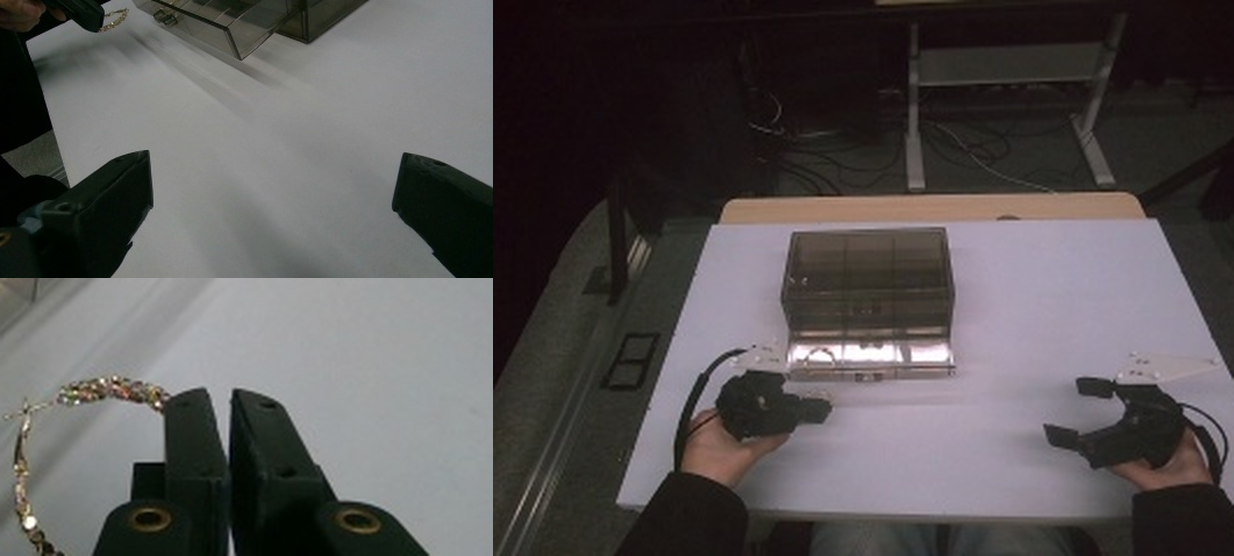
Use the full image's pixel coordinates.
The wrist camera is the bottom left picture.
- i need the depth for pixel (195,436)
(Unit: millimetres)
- 88 mm
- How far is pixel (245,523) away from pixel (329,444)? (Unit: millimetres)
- 109 mm
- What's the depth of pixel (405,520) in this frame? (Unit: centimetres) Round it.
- 19 cm
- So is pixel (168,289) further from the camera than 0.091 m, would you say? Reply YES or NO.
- YES
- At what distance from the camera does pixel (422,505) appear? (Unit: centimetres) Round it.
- 19 cm
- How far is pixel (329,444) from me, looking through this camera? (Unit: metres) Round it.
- 0.19 m
